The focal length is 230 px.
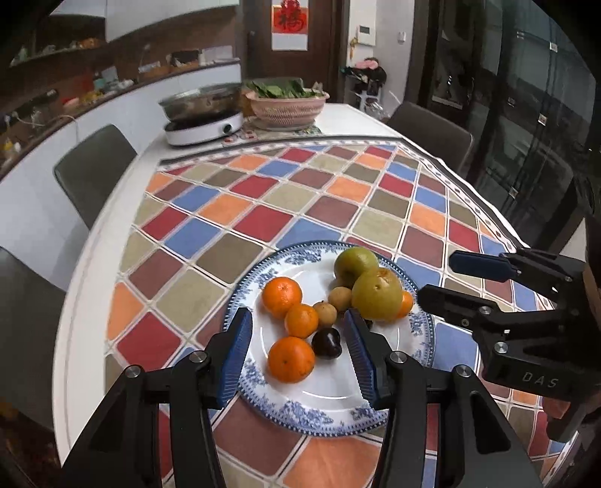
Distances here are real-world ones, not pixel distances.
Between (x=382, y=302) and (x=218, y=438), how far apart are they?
0.627ft

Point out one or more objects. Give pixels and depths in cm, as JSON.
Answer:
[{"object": "white cooker", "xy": [204, 132], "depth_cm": 51.5}, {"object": "blue-and-white plate", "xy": [323, 417], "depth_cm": 15.9}, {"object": "green fruit", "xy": [355, 261], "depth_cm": 22.8}, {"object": "dark plum", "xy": [326, 342], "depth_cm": 19.1}, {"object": "big yellow-green pear", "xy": [376, 295], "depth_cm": 18.2}]

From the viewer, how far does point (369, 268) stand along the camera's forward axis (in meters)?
0.226

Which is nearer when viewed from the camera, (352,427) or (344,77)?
(352,427)

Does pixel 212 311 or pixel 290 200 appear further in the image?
pixel 290 200

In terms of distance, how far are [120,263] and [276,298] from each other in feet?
0.847

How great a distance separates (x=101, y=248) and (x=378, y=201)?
19.45 inches

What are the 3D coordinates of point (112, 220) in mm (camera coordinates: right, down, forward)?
(-363, -67, 342)

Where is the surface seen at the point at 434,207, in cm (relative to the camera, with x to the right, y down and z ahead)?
(26.0, -9.1, 37.7)

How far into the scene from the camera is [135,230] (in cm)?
32.3

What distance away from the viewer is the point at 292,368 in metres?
0.171

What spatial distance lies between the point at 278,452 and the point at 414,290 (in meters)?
0.221

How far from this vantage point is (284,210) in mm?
350

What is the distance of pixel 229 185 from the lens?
402mm

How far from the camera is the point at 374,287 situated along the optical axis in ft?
0.601

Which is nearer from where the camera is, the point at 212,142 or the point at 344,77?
the point at 212,142

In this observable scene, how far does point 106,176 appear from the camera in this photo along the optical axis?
0.518 m

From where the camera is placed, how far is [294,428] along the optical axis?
15.1 cm
